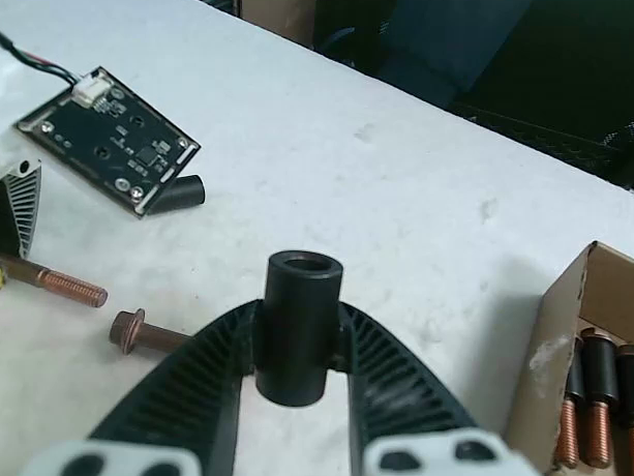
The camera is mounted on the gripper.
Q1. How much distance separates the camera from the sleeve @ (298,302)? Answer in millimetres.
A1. 118 millimetres or so.

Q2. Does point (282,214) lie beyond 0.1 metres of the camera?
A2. Yes

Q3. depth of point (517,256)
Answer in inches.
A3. Approximately 12.2 inches.

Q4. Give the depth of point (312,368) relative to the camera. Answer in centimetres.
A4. Maybe 12.2 centimetres.

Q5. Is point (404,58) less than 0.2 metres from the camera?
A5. No

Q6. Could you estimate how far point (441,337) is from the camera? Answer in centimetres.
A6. Maybe 25.0 centimetres.

